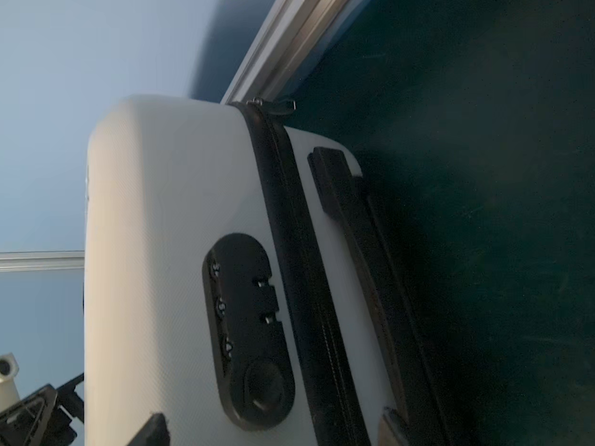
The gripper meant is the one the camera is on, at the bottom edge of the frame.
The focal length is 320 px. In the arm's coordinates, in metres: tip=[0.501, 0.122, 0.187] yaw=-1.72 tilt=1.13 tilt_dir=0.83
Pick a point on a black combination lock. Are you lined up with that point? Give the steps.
Black combination lock: at (247, 328)
Spot straight below the gripper: (525, 354)
Error right in the image ≈ -0.044 m
Error up in the image ≈ 0.021 m
Image right, in the arm's axes = (cos(yaw), sin(yaw)) = (cos(-1.72), sin(-1.72)) = (-0.149, -0.989)
Image up, in the arm's axes = (-sin(yaw), cos(yaw)) = (0.989, -0.149)
Move = error right × image right + error up × image up = -0.044 × (-0.149, -0.989) + 0.021 × (0.989, -0.149) = (0.027, 0.040) m
Goal = tip + move = (0.501, 0.122) + (0.027, 0.040) = (0.528, 0.162) m
Length of the move = √(0.027² + 0.040²) = 0.048 m
Lined up (within 0.02 m)? 0.048 ≥ 0.02, so no
